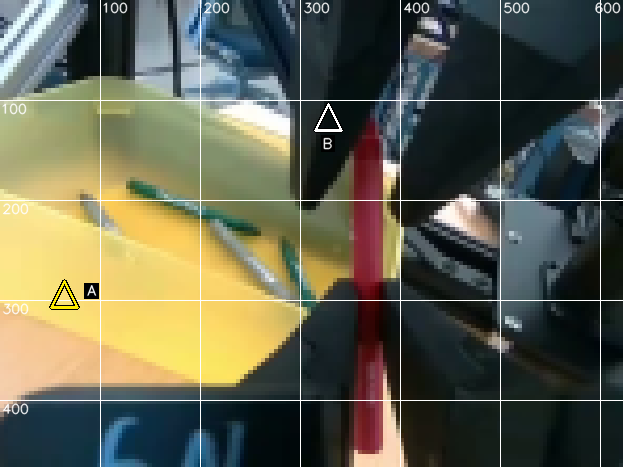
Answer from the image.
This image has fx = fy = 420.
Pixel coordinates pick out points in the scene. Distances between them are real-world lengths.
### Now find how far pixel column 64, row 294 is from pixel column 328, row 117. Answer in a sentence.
I'd say 144 mm.

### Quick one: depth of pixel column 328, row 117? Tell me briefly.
Estimated at 83 mm.

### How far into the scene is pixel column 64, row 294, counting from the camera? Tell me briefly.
Roughly 172 mm.

